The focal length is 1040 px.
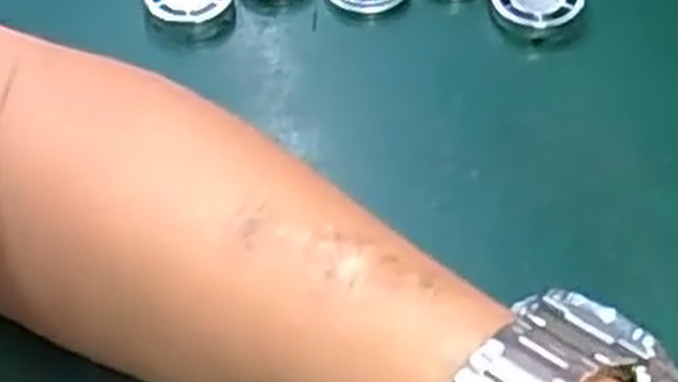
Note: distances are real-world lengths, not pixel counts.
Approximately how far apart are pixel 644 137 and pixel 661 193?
0.086 feet

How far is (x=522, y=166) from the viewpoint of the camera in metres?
0.413

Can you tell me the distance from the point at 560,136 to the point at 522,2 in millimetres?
65

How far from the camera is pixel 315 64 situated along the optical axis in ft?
1.455

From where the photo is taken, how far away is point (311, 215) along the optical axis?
10.30 inches

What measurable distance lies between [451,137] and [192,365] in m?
0.177

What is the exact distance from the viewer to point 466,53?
447 mm

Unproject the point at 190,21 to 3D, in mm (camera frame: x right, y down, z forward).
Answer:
(-63, -73, 442)

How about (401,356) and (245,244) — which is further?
(245,244)

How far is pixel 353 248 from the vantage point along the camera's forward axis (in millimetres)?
255

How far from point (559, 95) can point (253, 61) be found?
0.128 metres

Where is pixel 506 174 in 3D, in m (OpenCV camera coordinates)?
(0.065, -0.006, 0.411)

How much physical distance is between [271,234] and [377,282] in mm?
31

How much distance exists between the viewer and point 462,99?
0.431 metres

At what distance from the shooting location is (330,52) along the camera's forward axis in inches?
17.58

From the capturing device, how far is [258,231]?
0.261 meters

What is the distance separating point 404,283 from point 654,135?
8.37 inches

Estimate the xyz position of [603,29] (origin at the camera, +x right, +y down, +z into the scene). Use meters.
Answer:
(0.113, -0.069, 0.449)

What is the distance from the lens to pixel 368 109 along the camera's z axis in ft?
1.394
